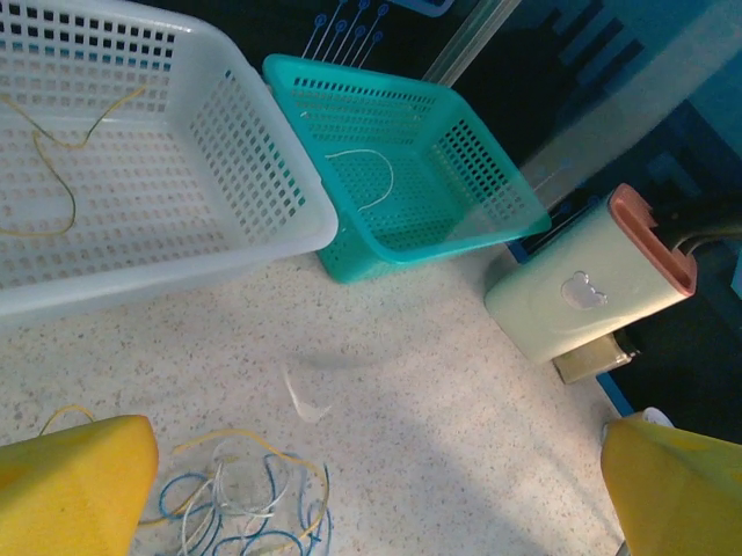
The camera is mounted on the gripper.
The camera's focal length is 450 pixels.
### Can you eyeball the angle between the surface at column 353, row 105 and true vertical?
approximately 9 degrees

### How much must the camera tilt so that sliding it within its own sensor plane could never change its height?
approximately 48 degrees

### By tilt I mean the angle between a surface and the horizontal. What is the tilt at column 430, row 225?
approximately 1 degree

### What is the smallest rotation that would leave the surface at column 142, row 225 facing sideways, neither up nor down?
approximately 90 degrees

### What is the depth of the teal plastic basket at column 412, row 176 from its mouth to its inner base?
approximately 10.2 centimetres

